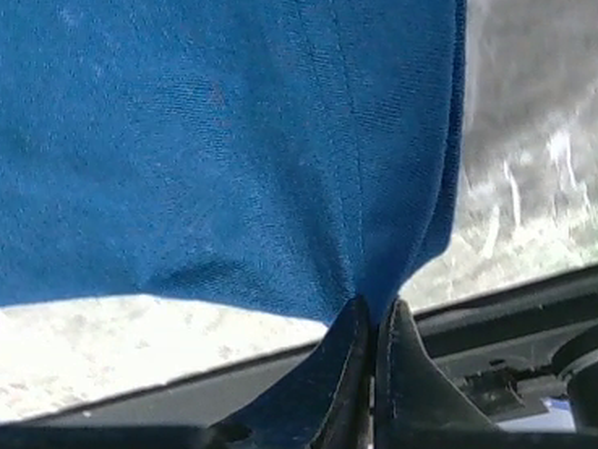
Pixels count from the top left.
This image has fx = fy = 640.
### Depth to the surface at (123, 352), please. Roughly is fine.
0.23 m

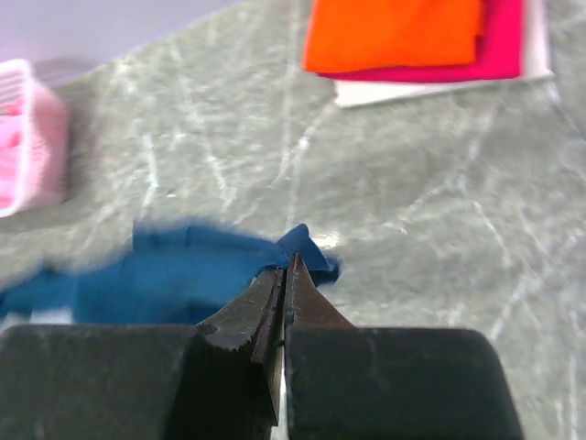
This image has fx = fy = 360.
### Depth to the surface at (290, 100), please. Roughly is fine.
0.53 m

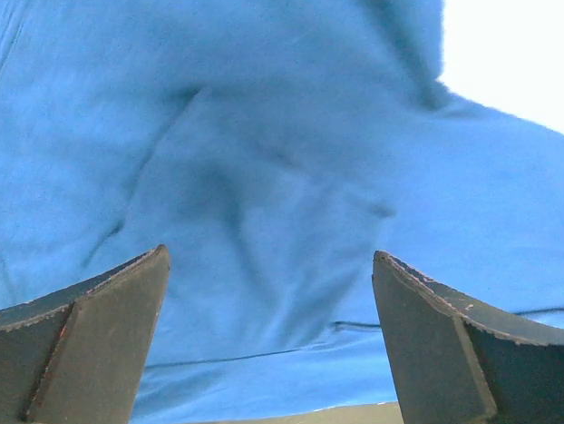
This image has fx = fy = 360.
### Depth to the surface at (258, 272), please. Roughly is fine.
0.25 m

